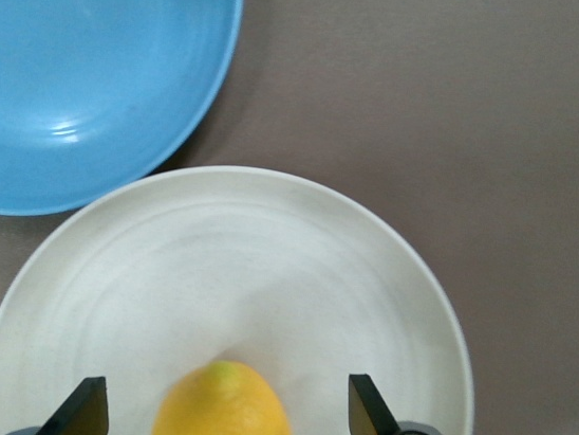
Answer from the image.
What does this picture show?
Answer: A yellow fruit that looks like a lemon sits on a white plate between two dark gripper fingers, with a blue dish nearby on a brownish-grey surface.
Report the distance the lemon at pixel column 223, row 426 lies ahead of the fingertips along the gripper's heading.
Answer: About 0.6 centimeters.
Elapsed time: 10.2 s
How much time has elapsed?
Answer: 10.2 seconds
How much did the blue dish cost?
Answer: I can't tell its price from a photo.
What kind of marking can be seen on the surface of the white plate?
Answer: It has faint, curved streaks that follow its round shape.
